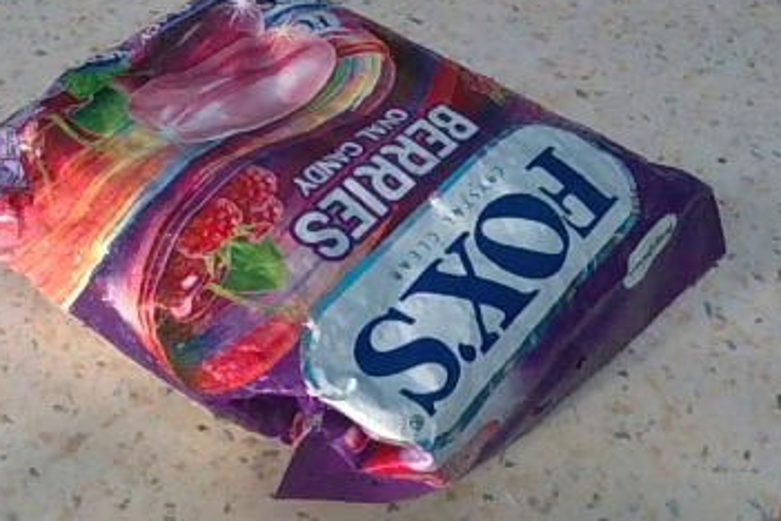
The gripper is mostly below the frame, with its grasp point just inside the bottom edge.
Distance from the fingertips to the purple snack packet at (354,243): 79 mm.
